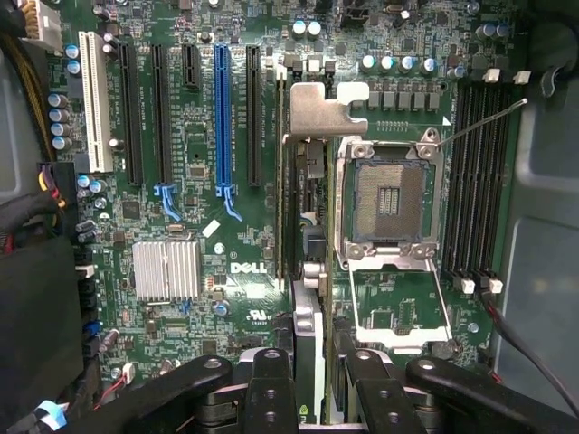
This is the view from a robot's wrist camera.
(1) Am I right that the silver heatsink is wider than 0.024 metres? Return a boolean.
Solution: true
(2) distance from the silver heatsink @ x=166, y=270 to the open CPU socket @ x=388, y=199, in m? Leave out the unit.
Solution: 0.166
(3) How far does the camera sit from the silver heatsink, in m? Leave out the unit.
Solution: 0.254
